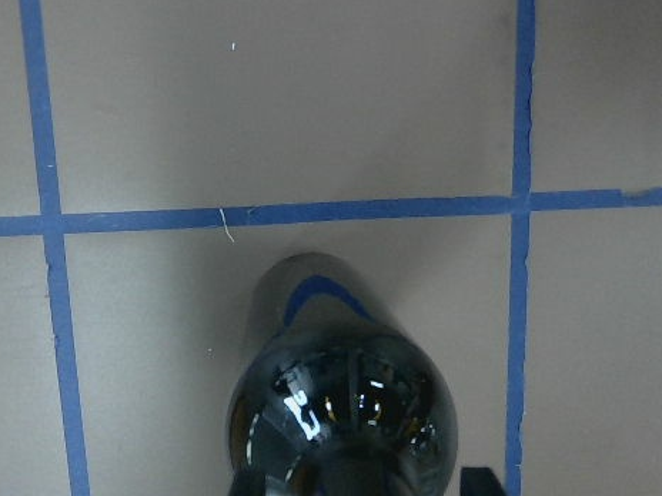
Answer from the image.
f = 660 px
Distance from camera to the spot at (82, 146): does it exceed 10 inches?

yep

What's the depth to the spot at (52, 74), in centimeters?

The depth of the spot at (52, 74) is 31.9 centimeters.

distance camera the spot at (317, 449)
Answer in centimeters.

The range from the camera to the spot at (317, 449) is 17.6 centimeters.

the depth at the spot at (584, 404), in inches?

The camera is separated from the spot at (584, 404) by 14.7 inches.

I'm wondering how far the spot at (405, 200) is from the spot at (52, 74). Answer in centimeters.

The distance from the spot at (52, 74) to the spot at (405, 200) is 18.6 centimeters.

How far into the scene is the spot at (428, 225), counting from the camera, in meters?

In camera coordinates, the spot at (428, 225) has a depth of 0.348 meters.

